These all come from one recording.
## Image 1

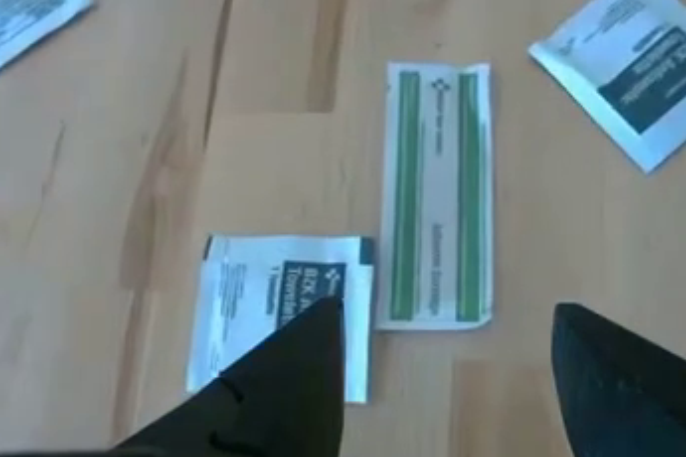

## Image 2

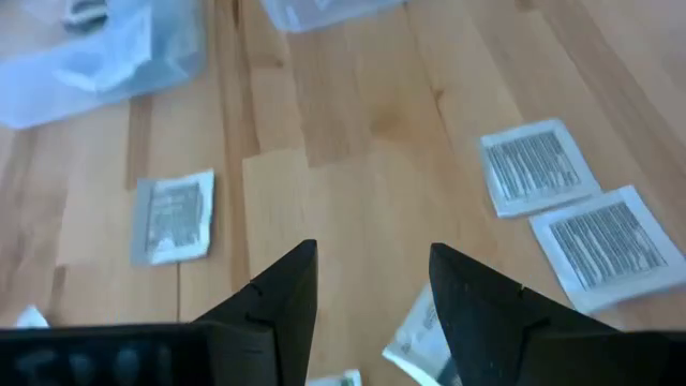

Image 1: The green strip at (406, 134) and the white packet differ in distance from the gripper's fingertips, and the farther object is the white packet.
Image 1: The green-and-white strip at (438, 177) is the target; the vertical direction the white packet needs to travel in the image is down.
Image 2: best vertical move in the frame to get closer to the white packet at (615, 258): down
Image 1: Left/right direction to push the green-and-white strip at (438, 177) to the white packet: right.
